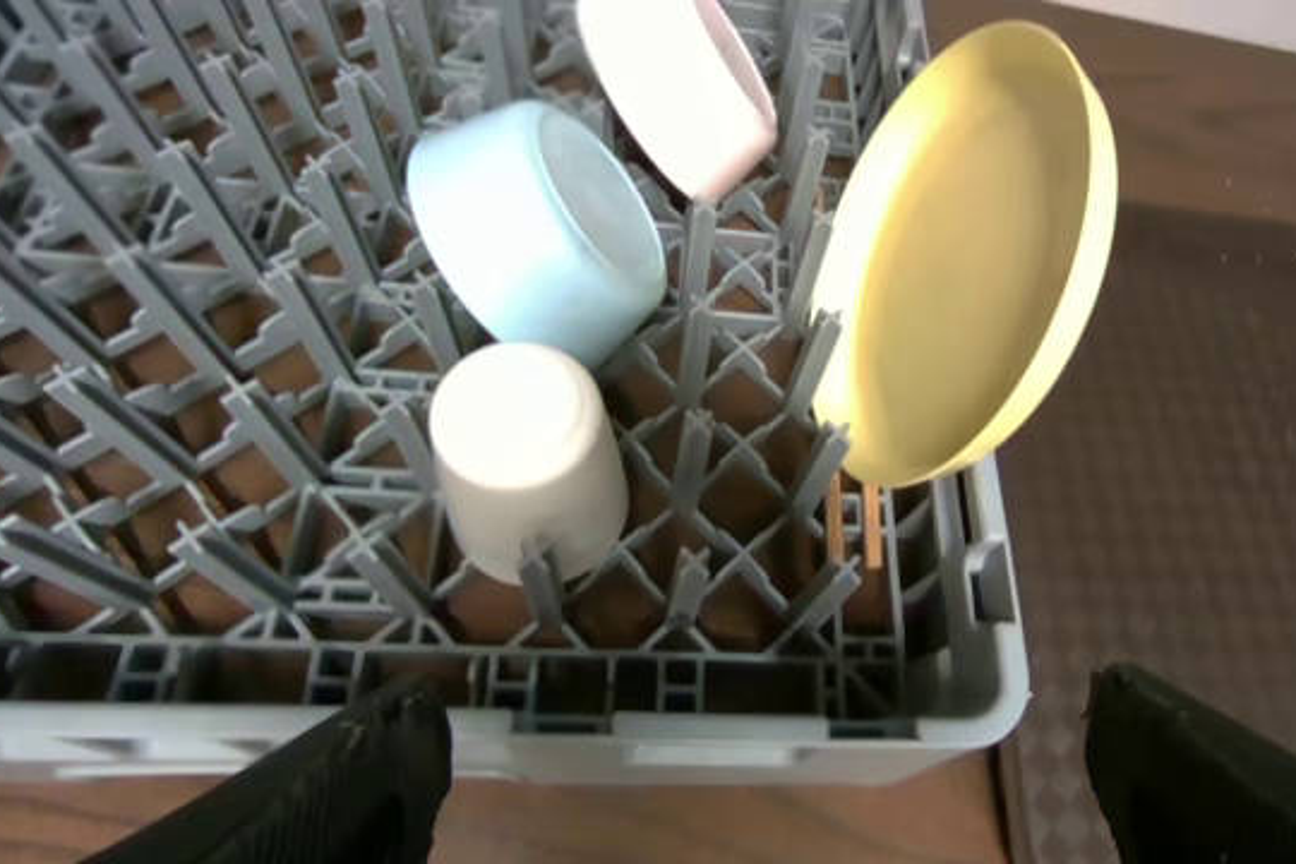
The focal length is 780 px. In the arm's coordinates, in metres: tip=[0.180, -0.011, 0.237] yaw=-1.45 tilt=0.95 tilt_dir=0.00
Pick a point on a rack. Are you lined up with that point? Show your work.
Rack: pixel (704, 692)
Where the gripper would land if it went straight down: (643, 802)
Error right in the image ≈ 0.022 m
Error up in the image ≈ 0.044 m
Image right, in the arm's axes = (cos(yaw), sin(yaw)) = (cos(-1.45), sin(-1.45)) = (0.121, -0.993)
Image up, in the arm's axes = (-sin(yaw), cos(yaw)) = (0.993, 0.121)
Move = error right · image right + error up · image up = 0.022 · (0.121, -0.993) + 0.044 · (0.993, 0.121) = (0.046, -0.017) m
New position = tip + move = (0.180, -0.011) + (0.046, -0.017) = (0.226, -0.028) m
Length of the move = √(0.046² + (-0.017)²) = 0.049 m
Lined up (within 0.02 m)? 0.049 ≥ 0.02, so no
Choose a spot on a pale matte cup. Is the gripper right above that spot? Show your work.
Pale matte cup: pixel (531, 457)
Where the gripper would land if it went straight down: (643, 802)
Error right in the image ≈ -0.050 m
Error up in the image ≈ 0.100 m
Image right, in the arm's axes = (cos(yaw), sin(yaw)) = (cos(-1.45), sin(-1.45)) = (0.121, -0.993)
Image up, in the arm's axes = (-sin(yaw), cos(yaw)) = (0.993, 0.121)
Move = error right · image right + error up · image up = -0.050 · (0.121, -0.993) + 0.100 · (0.993, 0.121) = (0.093, 0.062) m
New position = tip + move = (0.180, -0.011) + (0.093, 0.062) = (0.273, 0.051) m
Length of the move = √(0.093² + 0.062²) = 0.112 m
Lined up (within 0.02 m)? 0.112 ≥ 0.02, so no
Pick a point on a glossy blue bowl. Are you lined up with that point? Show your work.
Glossy blue bowl: pixel (536, 229)
Where the gripper would land if it went straight down: (643, 802)
Error right in the image ≈ -0.061 m
Error up in the image ≈ 0.190 m
Image right, in the arm's axes = (cos(yaw), sin(yaw)) = (cos(-1.45), sin(-1.45)) = (0.121, -0.993)
Image up, in the arm's axes = (-sin(yaw), cos(yaw)) = (0.993, 0.121)
Move = error right · image right + error up · image up = -0.061 · (0.121, -0.993) + 0.190 · (0.993, 0.121) = (0.181, 0.084) m
New position = tip + move = (0.180, -0.011) + (0.181, 0.084) = (0.361, 0.073) m
Length of the move = √(0.181² + 0.084²) = 0.200 m
Lined up (within 0.02 m)? 0.200 ≥ 0.02, so no
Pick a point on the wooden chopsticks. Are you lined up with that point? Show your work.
Wooden chopsticks: pixel (872, 522)
Where the gripper would land if it went straight down: (643, 802)
Error right in the image ≈ 0.095 m
Error up in the image ≈ 0.120 m
Image right, in the arm's axes = (cos(yaw), sin(yaw)) = (cos(-1.45), sin(-1.45)) = (0.121, -0.993)
Image up, in the arm's axes = (-sin(yaw), cos(yaw)) = (0.993, 0.121)
Move = error right · image right + error up · image up = 0.095 · (0.121, -0.993) + 0.120 · (0.993, 0.121) = (0.131, -0.080) m
New position = tip + move = (0.180, -0.011) + (0.131, -0.080) = (0.311, -0.091) m
Length of the move = √(0.131² + (-0.080)²) = 0.153 m
Lined up (within 0.02 m)? 0.153 ≥ 0.02, so no
